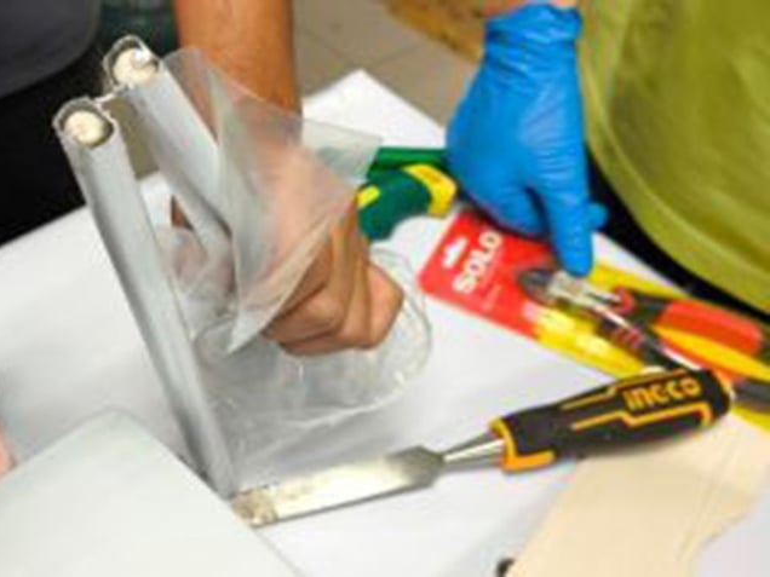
For this image, determine the depth of the black rubber grip at 614,417. [centimetres] No need to be exact. Reply in plain English. The black rubber grip at 614,417 sits about 73 cm away.
How wide must the gripper open to fit around the black rubber grip at 614,417, in centimetres? No need to be exact. Reply in plain English. Approximately 3 cm.
